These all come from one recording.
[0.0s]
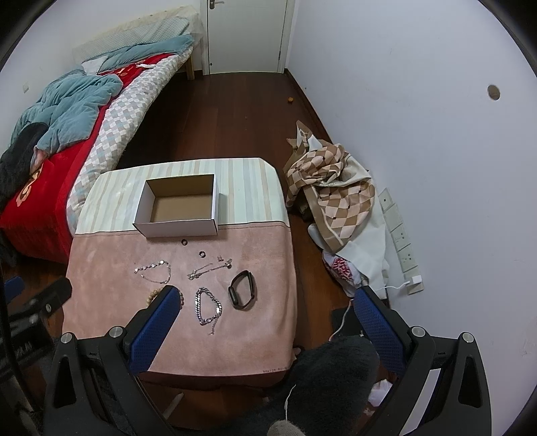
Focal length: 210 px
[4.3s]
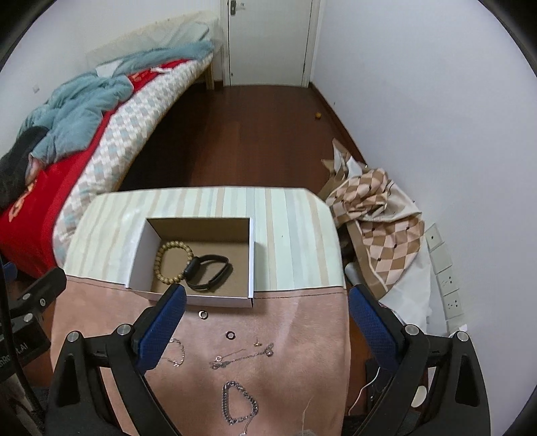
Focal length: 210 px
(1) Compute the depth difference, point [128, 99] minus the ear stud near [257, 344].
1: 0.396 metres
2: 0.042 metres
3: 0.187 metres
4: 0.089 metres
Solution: 1
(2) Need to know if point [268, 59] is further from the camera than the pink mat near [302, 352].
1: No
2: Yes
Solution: 2
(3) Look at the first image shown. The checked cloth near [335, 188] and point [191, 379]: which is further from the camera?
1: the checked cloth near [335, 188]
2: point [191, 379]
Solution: 1
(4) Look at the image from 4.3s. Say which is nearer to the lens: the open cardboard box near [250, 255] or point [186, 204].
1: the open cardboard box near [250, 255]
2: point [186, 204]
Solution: 1
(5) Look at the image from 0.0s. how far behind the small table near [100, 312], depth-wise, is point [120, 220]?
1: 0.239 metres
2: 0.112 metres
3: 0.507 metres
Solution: 2
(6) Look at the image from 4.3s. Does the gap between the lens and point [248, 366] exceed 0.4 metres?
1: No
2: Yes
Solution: 1
